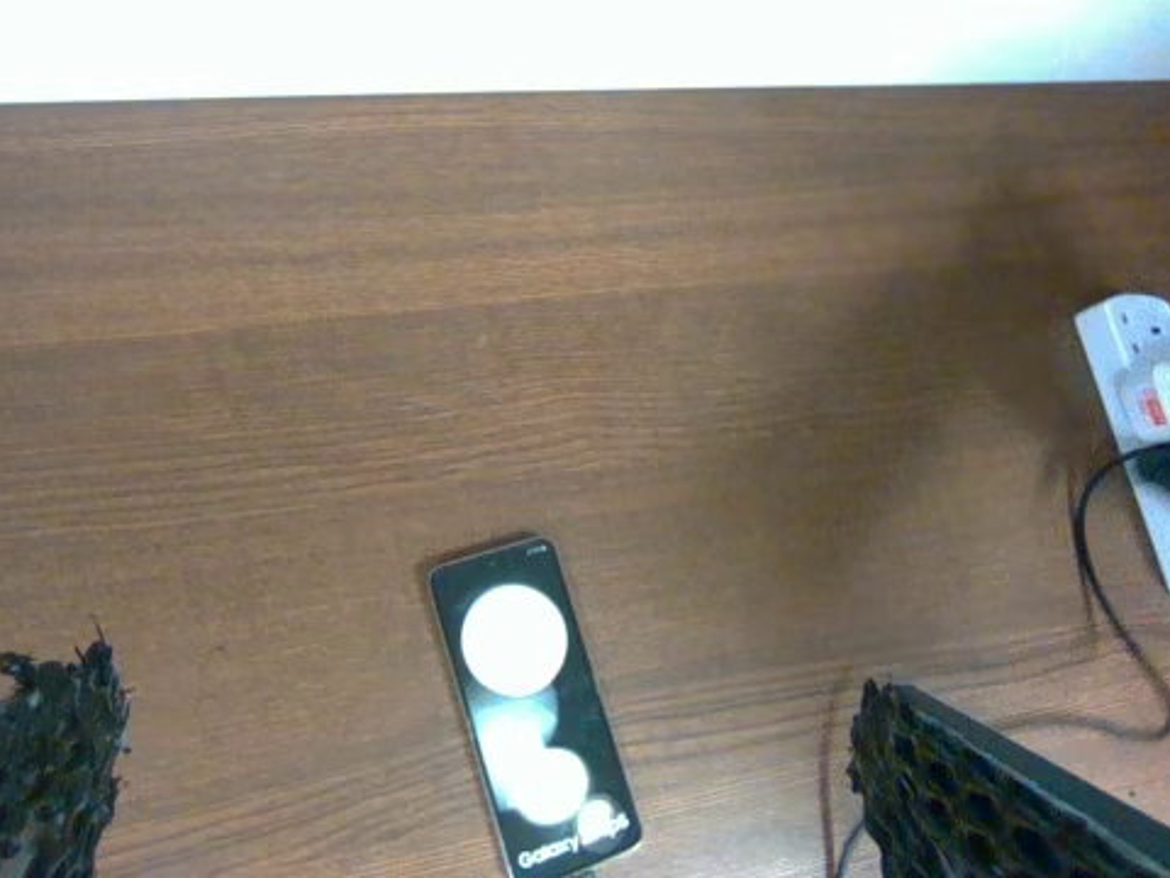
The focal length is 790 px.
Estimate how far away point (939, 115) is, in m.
0.589
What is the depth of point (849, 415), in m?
0.503
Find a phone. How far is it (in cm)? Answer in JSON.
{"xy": [564, 813], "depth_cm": 40.2}
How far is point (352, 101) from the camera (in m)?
0.490
